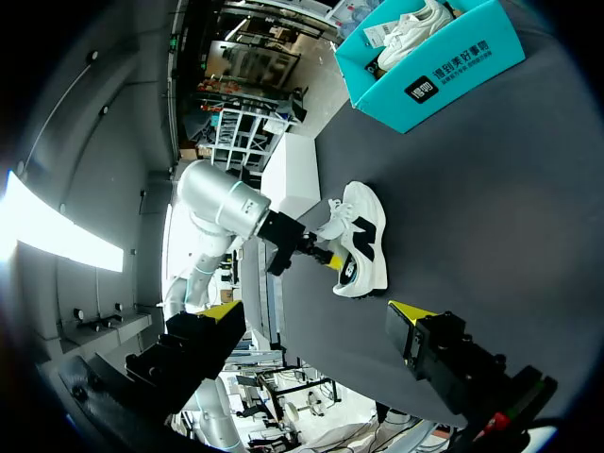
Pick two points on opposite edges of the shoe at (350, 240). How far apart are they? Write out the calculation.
True size ≈ 13.4 cm
Edge pixels: (329, 247), (383, 231)
Size in the image = √((383 − 329)² + (247 − 231)²) = 56 px
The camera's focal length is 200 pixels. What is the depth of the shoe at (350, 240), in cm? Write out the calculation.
Depth = focal length × true size / size in the image = 200 × 13.4 / 56 = 47.9 cm
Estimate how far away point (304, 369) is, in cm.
174.5
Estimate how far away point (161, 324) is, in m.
3.33
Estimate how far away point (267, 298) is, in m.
1.36
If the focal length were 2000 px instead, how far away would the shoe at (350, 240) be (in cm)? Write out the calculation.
Depth = focal length × true size / size in the image = 2000 × 13.4 / 56 = 478.6 cm
